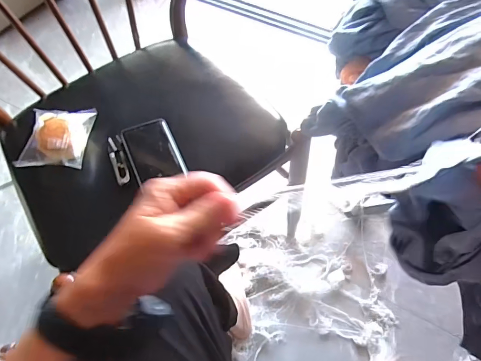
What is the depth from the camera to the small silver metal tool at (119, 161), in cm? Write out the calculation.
Edges: (111, 137), (123, 185)
Actual size across the line of sight ≈ 8.2 cm
Size in the image = √((123 - 111)² + (185 - 137)²) = 49 px
Focal length ≈ 360 px
Distance from the camera = focal length × actual size / size in the image = 360 × 8.2 / 49 = 60.2 cm
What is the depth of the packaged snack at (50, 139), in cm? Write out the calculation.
Edges: (14, 166), (95, 109)
Actual size across the line of sight ≈ 16.1 cm
Size in the image = √((95 - 14)² + (166 - 109)²) = 99 px
Distance from the camera = focal length × actual size / size in the image = 360 × 16.1 / 99 = 58.5 cm
